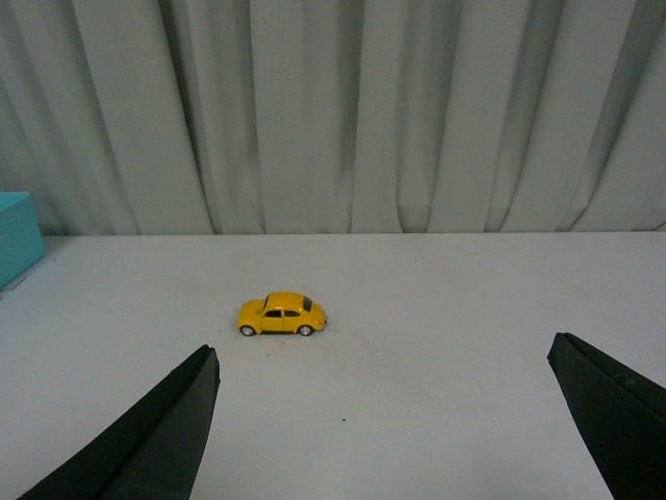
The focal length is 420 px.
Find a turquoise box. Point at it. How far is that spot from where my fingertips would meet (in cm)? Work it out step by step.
Where the fingertips would meet: pixel (365, 348), depth ≈ 10.0 cm
Turquoise box: pixel (22, 244), depth ≈ 59.4 cm
Forward = object depth - fingertip depth = 59.4 - 10.0 = 49.4 cm
Right of the fingertips ≈ -45.8 cm
Down from the fingertips ≈ -3.8 cm
Straight-line distance = √(forward² + right² + down²) = √(49.4² + (-45.8)² + (-3.8)²) = 67.5 cm
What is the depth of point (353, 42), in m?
0.528
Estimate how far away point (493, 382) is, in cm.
42.3
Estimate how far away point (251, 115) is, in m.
0.586
